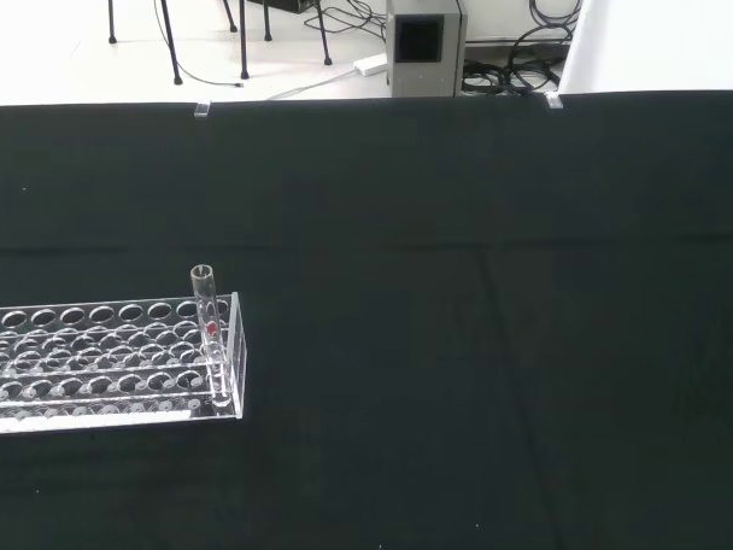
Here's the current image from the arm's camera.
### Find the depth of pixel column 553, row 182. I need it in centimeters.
89.9 cm

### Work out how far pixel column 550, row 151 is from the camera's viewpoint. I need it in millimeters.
955 mm

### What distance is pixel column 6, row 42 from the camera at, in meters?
2.862 m

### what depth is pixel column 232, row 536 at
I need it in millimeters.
546 mm

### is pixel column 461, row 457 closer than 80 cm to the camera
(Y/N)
Y

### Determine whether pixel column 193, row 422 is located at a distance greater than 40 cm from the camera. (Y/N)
Y

